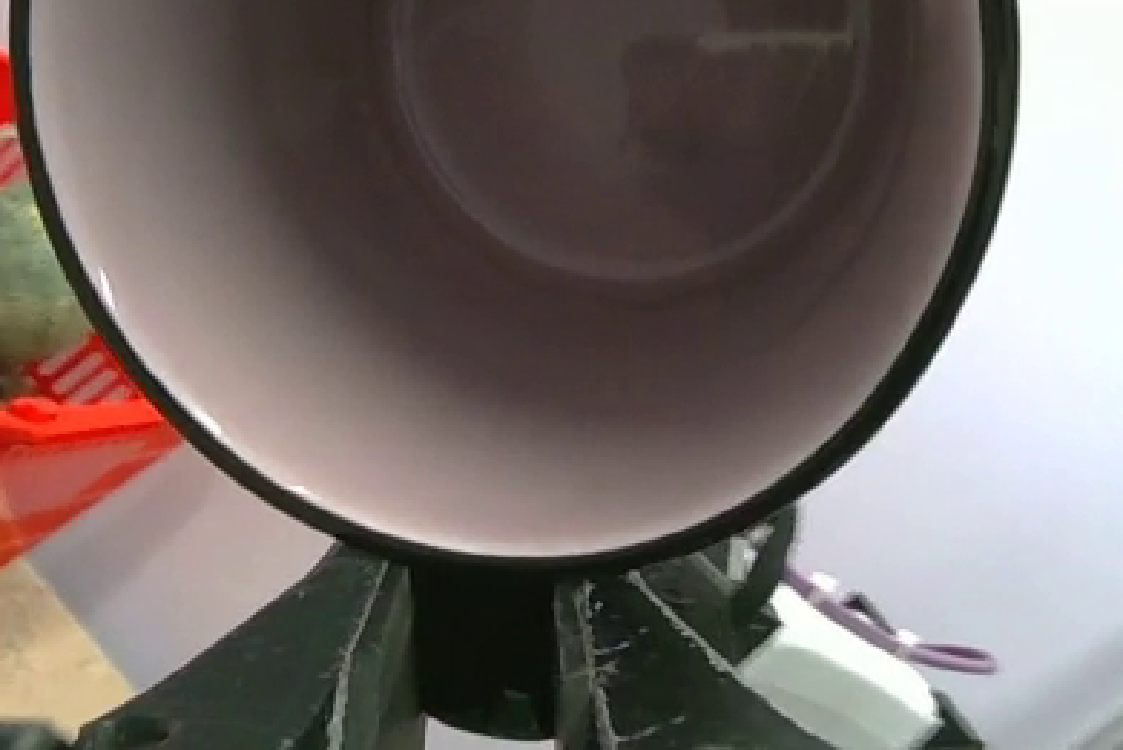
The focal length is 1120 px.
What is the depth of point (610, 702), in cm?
7.8
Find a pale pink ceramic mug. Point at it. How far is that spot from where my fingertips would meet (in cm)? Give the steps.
Where the fingertips would meet: pixel (493, 507), depth ≈ 14.8 cm
Pale pink ceramic mug: pixel (515, 12), depth ≈ 15.4 cm
Ahead = object depth - fingertip depth = 15.4 - 14.8 = 0.6 cm
Right of the fingertips ≈ 0.3 cm
Down from the fingertips ≈ -6.7 cm
Total distance = √(ahead² + right² + down²) = √(0.6² + 0.3² + (-6.7)²) = 6.7 cm
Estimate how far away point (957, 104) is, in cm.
9.5
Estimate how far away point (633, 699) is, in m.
0.079
